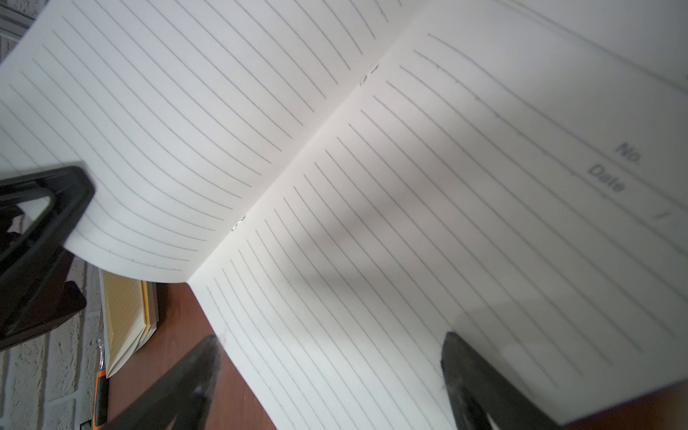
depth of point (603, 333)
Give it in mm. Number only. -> 73
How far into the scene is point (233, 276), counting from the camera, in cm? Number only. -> 16.3
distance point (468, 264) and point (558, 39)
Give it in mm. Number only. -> 79
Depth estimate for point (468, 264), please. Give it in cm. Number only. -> 9.4
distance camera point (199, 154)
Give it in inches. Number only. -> 4.8
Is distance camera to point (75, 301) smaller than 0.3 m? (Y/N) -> Y
